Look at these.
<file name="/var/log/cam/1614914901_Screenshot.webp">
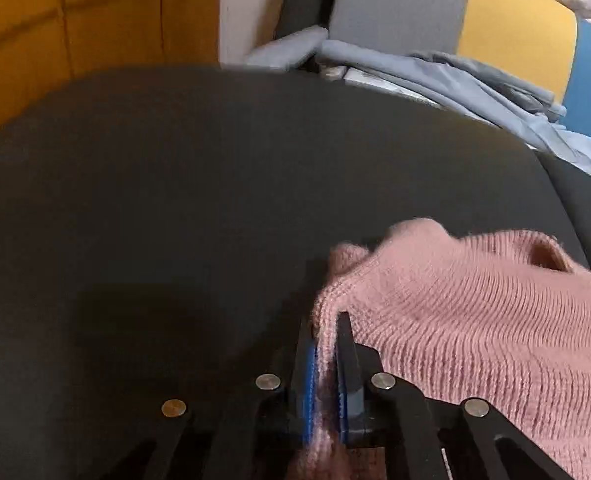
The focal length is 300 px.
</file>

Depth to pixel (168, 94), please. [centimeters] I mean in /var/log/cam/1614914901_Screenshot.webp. 32.3 centimetres.
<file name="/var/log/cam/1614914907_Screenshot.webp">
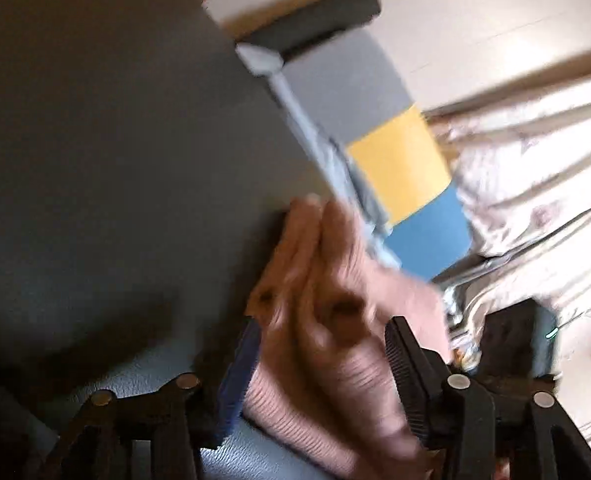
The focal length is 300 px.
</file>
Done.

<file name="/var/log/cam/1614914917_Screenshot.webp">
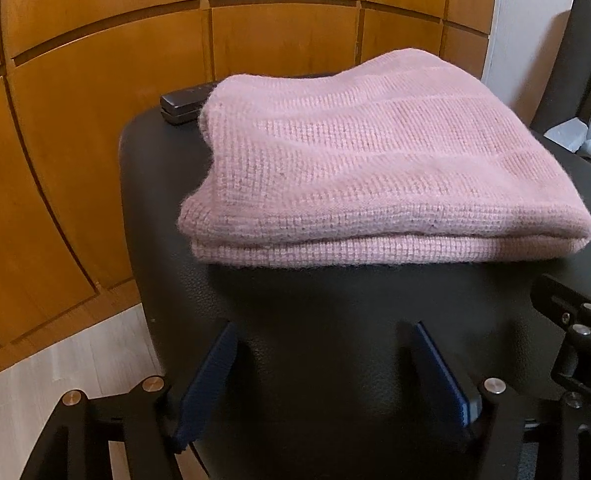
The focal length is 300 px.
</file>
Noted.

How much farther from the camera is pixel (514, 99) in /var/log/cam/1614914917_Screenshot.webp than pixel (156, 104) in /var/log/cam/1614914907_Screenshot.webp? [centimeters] 73.0 centimetres.
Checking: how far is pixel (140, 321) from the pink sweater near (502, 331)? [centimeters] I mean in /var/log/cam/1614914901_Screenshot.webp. 17.5 centimetres.
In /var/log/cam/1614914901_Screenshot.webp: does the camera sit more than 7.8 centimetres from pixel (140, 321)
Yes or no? Yes.
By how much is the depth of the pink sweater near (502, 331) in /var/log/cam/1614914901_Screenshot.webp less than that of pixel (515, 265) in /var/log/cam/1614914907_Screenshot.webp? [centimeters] 127.1 centimetres.
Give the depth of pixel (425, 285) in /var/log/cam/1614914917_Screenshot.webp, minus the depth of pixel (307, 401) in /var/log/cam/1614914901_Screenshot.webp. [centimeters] 6.0 centimetres.
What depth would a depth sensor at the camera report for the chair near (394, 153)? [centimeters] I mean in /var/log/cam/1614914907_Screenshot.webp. 108.2 centimetres.
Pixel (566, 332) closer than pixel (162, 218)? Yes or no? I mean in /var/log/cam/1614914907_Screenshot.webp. No.
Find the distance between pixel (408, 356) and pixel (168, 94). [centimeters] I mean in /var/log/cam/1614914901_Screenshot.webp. 37.3 centimetres.
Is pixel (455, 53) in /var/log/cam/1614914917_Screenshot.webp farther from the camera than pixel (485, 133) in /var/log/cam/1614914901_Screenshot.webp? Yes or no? Yes.
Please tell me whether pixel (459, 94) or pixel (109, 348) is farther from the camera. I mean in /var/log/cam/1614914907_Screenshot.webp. Pixel (459, 94).
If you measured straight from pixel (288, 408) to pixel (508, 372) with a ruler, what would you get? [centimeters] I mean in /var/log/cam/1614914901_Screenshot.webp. 8.8 centimetres.
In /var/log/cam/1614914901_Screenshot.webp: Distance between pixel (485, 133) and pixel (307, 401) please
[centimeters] 36.6 centimetres.
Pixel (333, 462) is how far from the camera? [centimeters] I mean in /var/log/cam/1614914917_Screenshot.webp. 8.4 centimetres.
